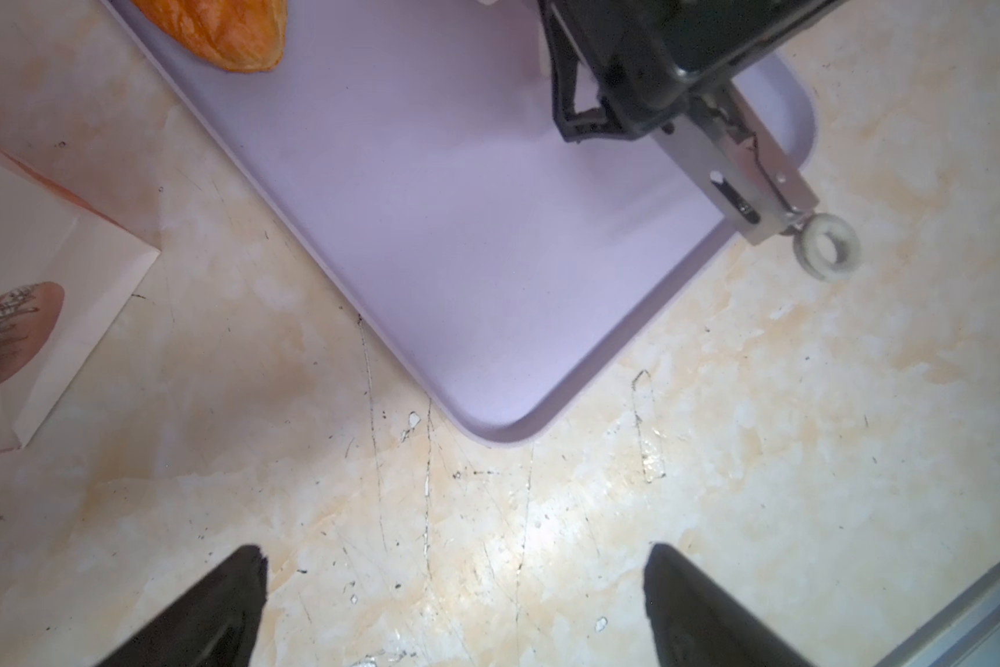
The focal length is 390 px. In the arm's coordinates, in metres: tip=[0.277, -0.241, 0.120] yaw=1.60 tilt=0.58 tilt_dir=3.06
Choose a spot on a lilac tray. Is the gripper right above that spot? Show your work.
Lilac tray: pixel (506, 246)
Spot straight below the gripper: (436, 474)
Error right in the image ≈ 0.038 m
Error up in the image ≈ 0.113 m
Image right, in the arm's axes = (cos(yaw), sin(yaw)) = (cos(1.60), sin(1.60)) = (-0.029, 1.000)
Image up, in the arm's axes = (-sin(yaw), cos(yaw)) = (-1.000, -0.029)
Move = error right * image right + error up * image up = 0.038 * (-0.029, 1.000) + 0.113 * (-1.000, -0.029) = (-0.114, 0.035) m
New position = tip + move = (0.277, -0.241) + (-0.114, 0.035) = (0.163, -0.206) m
Length of the move = sqrt((-0.114)^2 + 0.035^2) = 0.119 m
Lined up (within 0.02 m)? 0.119 >= 0.02, so no
